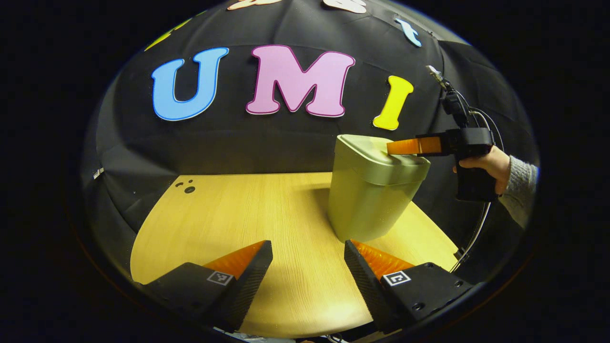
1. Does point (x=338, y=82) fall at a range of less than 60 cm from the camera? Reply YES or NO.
YES
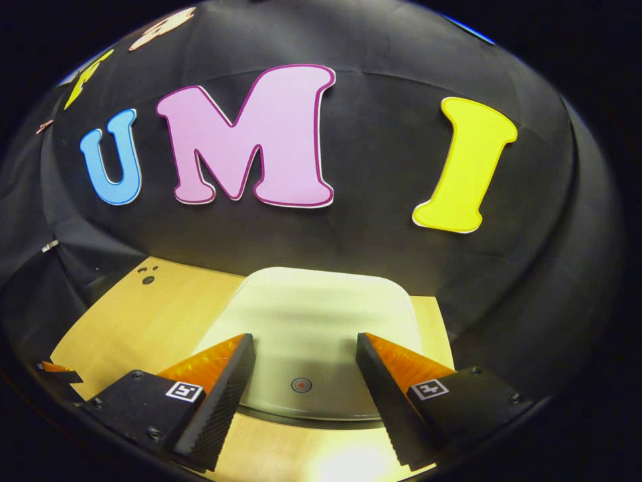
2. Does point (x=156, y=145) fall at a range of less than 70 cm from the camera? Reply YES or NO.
YES
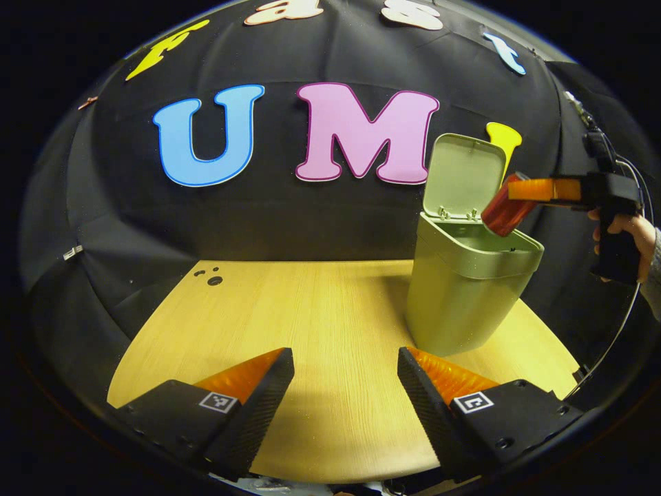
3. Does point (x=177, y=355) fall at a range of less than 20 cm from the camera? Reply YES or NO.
NO
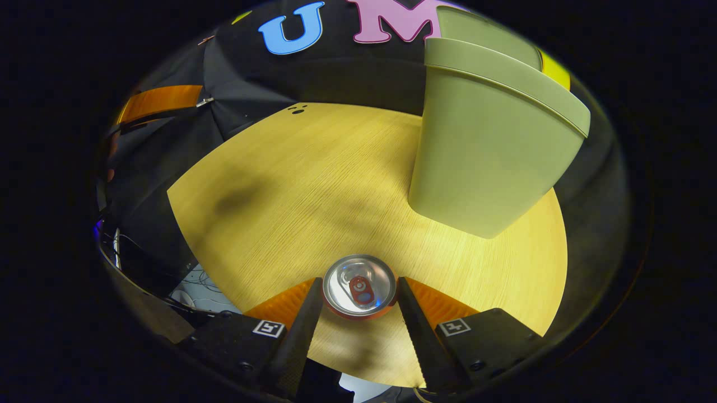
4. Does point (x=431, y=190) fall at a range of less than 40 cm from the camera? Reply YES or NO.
YES
